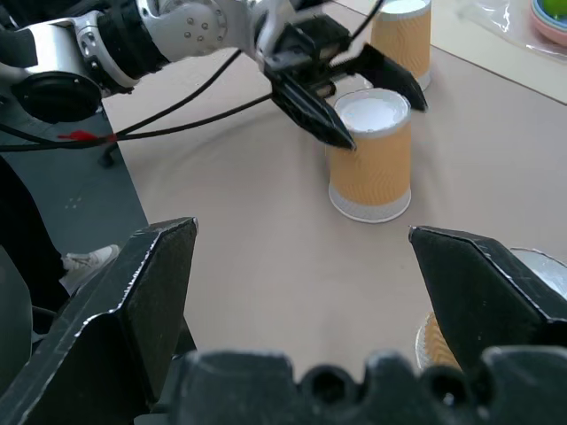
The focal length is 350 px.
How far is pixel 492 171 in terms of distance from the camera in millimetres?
297

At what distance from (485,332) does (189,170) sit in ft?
1.082

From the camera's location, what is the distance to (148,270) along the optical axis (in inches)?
2.55

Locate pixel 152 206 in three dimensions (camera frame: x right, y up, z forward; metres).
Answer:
(-0.122, 0.004, 0.338)

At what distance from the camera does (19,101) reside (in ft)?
0.945

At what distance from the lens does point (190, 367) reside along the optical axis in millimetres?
50

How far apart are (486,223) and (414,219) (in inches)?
2.09

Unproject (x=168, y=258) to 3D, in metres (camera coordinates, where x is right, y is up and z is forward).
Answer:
(-0.024, -0.010, 0.076)

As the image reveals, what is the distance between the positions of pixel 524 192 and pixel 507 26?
26.9 cm

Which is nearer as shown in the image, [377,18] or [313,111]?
[313,111]

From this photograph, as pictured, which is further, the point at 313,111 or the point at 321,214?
the point at 321,214

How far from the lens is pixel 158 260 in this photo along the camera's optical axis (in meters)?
0.070

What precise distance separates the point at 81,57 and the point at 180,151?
0.127 m

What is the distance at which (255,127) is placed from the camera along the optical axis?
0.388 meters

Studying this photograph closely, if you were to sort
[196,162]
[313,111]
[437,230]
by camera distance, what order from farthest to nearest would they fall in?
1. [196,162]
2. [313,111]
3. [437,230]

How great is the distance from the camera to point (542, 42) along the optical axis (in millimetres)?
395

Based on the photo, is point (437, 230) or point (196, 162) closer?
point (437, 230)

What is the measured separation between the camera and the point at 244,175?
0.346 metres

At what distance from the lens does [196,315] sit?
0.259 metres

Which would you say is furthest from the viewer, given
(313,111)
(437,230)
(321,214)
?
(321,214)

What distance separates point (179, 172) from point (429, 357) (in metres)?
0.280

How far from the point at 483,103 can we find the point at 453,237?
342mm

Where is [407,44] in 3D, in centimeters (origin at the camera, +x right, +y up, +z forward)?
(12.3, 15.9, 33.2)
